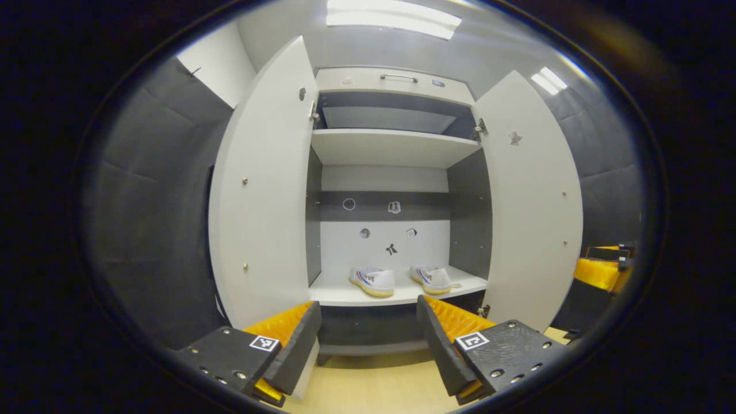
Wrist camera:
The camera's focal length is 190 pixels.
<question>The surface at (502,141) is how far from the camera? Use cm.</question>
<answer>Roughly 37 cm</answer>
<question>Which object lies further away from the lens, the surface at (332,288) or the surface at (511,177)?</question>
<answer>The surface at (332,288)</answer>
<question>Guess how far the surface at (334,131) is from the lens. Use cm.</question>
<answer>Roughly 46 cm</answer>
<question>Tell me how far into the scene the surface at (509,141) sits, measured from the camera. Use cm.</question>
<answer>Roughly 34 cm</answer>
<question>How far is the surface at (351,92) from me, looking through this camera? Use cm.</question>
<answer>Roughly 47 cm</answer>
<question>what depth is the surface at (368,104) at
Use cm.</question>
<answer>Roughly 54 cm</answer>
